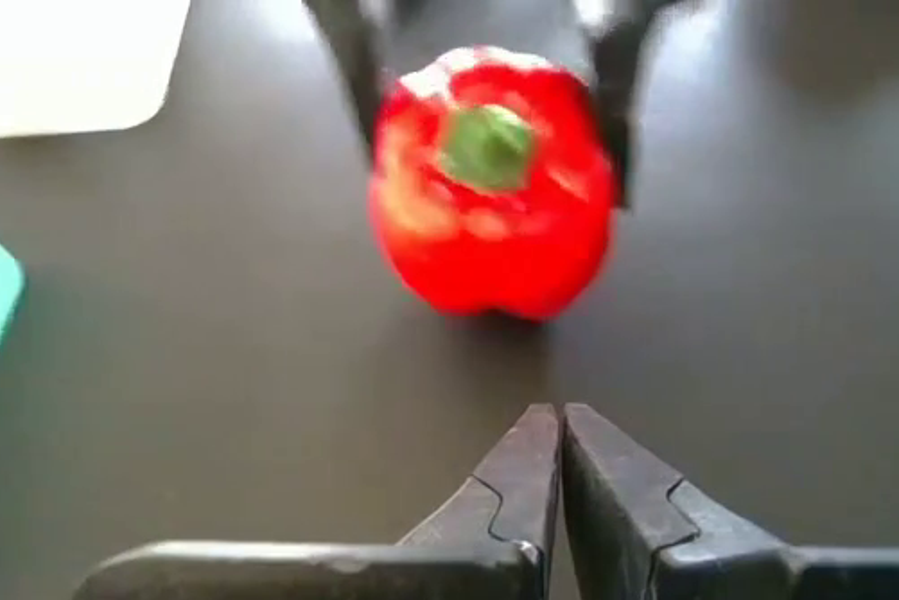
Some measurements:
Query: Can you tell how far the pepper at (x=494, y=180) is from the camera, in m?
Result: 0.17
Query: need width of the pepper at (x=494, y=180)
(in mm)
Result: 75
